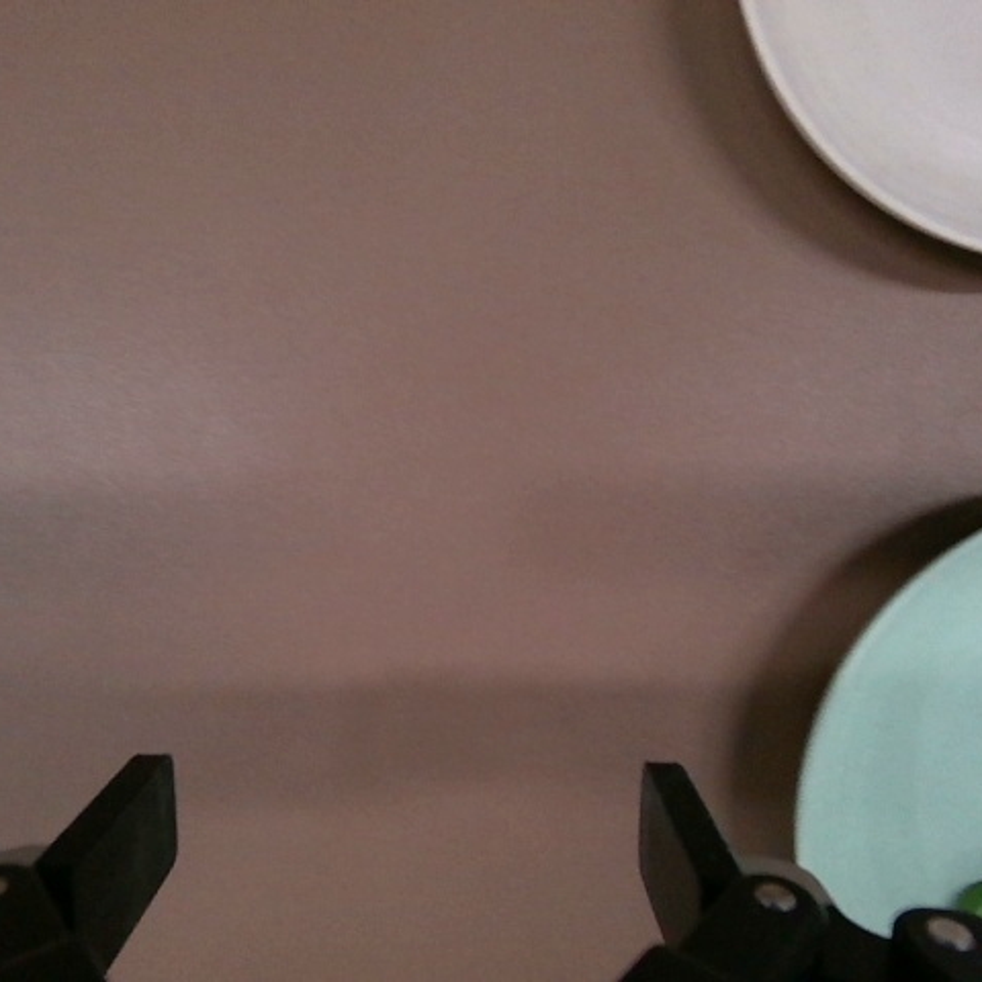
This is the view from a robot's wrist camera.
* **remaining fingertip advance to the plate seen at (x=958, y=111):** 3.5 inches
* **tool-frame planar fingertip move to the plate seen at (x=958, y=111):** Right: 6.3 inches, up: 6.8 inches
